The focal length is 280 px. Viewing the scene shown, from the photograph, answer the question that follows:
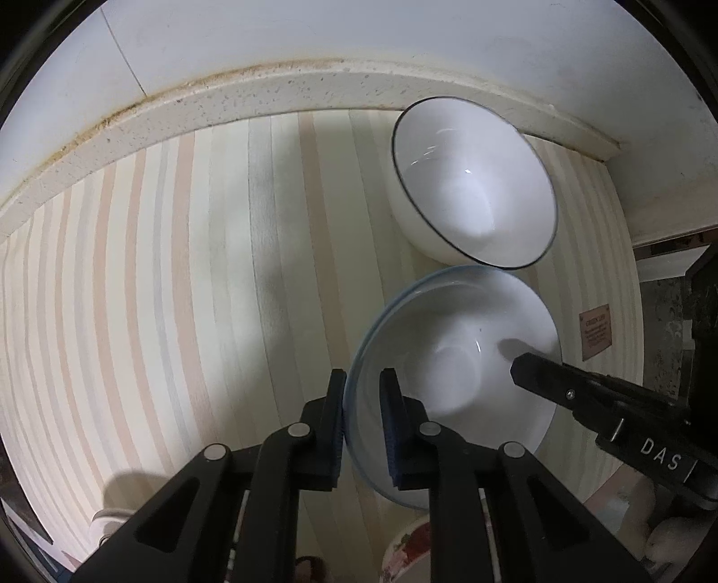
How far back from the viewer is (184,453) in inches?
6.73

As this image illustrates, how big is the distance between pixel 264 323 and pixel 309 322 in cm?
3.5

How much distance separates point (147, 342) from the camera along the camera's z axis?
17.8 cm

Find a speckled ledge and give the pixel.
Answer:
(269, 89)

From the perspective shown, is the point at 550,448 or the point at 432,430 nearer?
the point at 432,430

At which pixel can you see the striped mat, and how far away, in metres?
[180,268], 0.190 metres

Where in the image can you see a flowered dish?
(403, 551)

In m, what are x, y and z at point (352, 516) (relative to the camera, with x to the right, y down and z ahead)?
(-0.013, 0.184, 0.186)

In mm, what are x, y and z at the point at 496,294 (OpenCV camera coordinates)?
(71, -5, 141)

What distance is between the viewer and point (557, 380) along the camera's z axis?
114mm

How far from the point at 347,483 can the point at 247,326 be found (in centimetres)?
14.9

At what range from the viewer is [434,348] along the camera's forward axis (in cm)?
15.5

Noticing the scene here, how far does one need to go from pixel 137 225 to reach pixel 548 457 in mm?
482

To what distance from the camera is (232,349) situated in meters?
0.190

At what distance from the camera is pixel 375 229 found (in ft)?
0.709

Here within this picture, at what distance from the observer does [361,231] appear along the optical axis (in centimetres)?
21.4

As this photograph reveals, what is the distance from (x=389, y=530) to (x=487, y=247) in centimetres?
27.0

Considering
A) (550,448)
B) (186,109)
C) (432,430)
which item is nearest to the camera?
(432,430)

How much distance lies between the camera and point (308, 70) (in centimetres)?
17.4

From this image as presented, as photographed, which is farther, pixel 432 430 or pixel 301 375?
pixel 301 375
